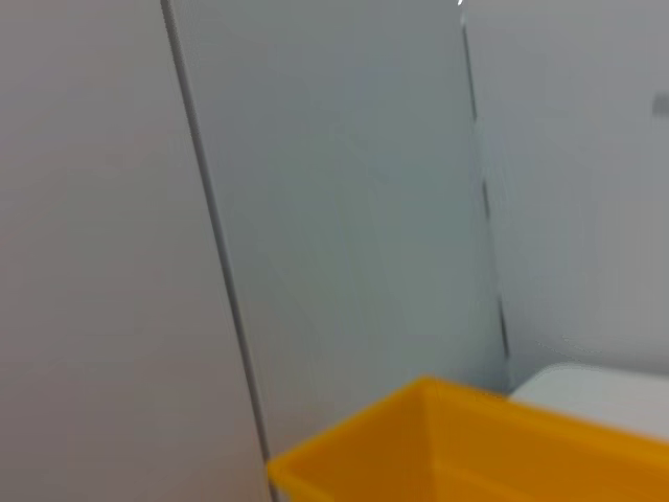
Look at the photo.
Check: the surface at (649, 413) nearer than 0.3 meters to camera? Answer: nope
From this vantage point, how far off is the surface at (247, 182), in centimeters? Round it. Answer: Maybe 45 centimeters.
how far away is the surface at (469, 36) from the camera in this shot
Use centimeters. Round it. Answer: The camera is 67 centimeters from the surface at (469, 36).
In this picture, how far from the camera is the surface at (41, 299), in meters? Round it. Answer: The depth is 0.35 meters.
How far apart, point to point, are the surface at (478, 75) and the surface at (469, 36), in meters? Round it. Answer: 0.04 meters
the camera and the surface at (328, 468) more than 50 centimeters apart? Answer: nope
